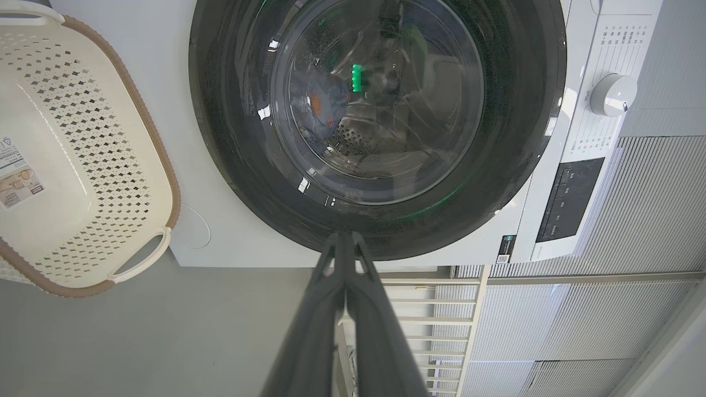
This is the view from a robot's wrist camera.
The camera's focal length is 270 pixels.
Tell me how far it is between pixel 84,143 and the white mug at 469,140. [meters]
There isn't a white mug in this view.
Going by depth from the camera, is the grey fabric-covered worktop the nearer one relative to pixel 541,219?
I don't see any grey fabric-covered worktop in this image.
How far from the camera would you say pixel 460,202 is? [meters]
Close to 0.386 m.
